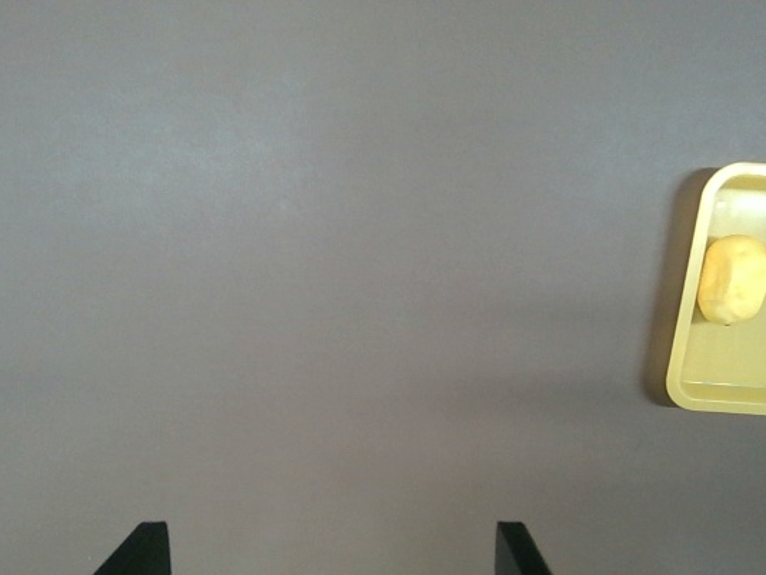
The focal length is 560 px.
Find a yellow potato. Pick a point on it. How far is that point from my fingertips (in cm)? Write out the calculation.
Where the fingertips would meet: pixel (334, 558), depth ≈ 16.4 cm
Yellow potato: pixel (738, 261), depth ≈ 56.0 cm
Ahead = object depth - fingertip depth = 56.0 - 16.4 = 39.6 cm
Right of the fingertips ≈ 38.7 cm
Down from the fingertips ≈ -15.2 cm
Straight-line distance = √(ahead² + right² + down²) = √(39.6² + 38.7² + (-15.2)²) = 57.4 cm
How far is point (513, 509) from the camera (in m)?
0.67
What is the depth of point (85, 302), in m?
0.64
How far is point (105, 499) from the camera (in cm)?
69.3
